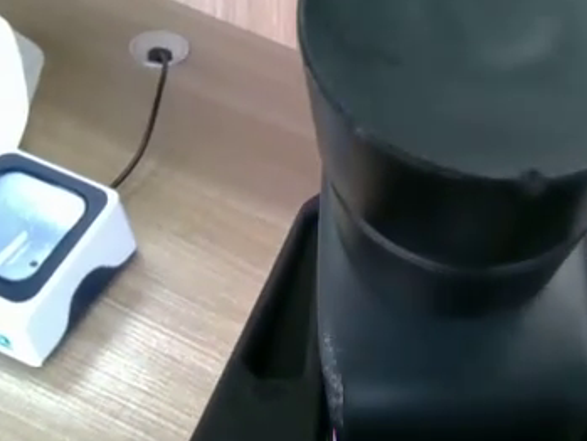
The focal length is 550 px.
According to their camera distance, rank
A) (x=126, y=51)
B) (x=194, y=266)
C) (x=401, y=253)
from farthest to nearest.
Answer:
(x=126, y=51) > (x=194, y=266) > (x=401, y=253)

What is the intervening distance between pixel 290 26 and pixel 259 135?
119 mm

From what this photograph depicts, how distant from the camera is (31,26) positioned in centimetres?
61.2

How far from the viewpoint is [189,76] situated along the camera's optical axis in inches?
23.38

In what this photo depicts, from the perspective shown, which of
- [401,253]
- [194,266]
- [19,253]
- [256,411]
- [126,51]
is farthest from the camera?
[126,51]

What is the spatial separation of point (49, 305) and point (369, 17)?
1.188 feet

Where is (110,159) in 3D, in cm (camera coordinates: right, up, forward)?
(-15.6, 5.3, 50.6)

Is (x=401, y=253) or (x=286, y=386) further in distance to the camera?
(x=286, y=386)

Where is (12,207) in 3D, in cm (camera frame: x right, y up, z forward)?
(-18.0, 0.8, 38.6)

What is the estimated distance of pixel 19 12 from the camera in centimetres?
62.3

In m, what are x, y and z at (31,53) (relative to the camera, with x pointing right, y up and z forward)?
(-0.243, 0.157, 0.562)

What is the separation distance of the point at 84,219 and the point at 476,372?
36.2cm

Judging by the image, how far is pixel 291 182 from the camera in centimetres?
51.7

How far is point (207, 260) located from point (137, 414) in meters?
0.129

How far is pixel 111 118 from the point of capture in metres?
0.539

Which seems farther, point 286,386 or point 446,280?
point 286,386

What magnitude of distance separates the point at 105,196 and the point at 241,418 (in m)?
0.348

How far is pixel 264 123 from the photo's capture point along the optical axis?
562 mm

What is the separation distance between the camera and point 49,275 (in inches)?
14.43

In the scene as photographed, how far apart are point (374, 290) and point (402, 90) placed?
1.32 inches

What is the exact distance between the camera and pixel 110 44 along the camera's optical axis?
609 millimetres

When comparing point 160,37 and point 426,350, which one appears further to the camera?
point 160,37

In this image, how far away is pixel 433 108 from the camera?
0.047 meters
